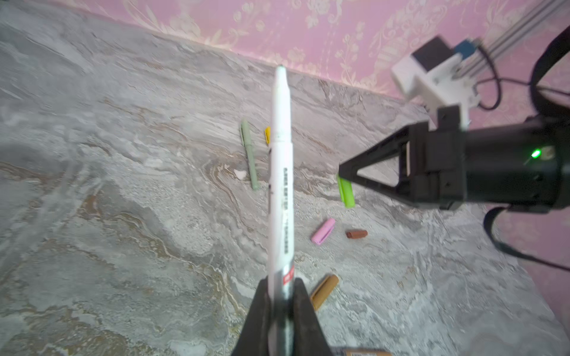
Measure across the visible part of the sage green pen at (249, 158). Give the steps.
Real size ≈ 13.7 cm
Edge pixels: (243, 119), (255, 190)
Apparent size = √((255 − 243)² + (190 − 119)²) = 72 px
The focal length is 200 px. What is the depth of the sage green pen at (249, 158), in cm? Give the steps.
Depth = focal length × real size ÷ apparent size = 200 × 13.7 ÷ 72 = 38.1 cm
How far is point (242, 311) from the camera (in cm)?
25.5
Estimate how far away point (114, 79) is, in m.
0.343
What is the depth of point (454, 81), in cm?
18.4
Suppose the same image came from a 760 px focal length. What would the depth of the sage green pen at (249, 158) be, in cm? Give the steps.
Depth = focal length × real size ÷ apparent size = 760 × 13.7 ÷ 72 = 144.6 cm
